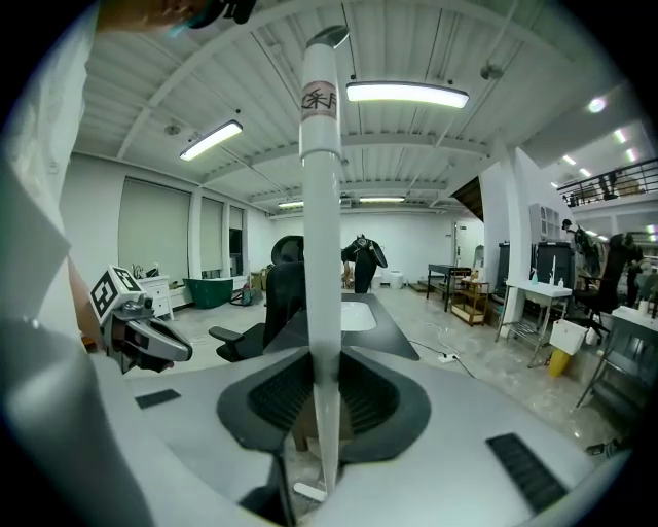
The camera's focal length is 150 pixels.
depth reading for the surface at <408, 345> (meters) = 0.45
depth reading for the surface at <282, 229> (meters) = 4.89
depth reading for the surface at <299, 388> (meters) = 0.09
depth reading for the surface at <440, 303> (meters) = 2.94
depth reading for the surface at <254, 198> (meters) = 3.97
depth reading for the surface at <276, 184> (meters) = 3.31
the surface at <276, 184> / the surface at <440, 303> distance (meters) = 4.62
